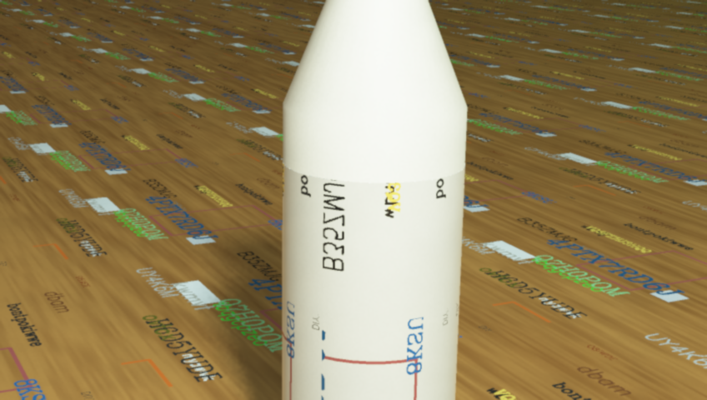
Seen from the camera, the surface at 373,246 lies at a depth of 31.7 cm.
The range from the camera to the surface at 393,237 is 31.7 cm.
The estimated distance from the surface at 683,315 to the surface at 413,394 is 21.5 cm.
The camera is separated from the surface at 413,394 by 33.2 cm.
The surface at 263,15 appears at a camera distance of 173.7 cm.
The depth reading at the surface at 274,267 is 56.0 cm.
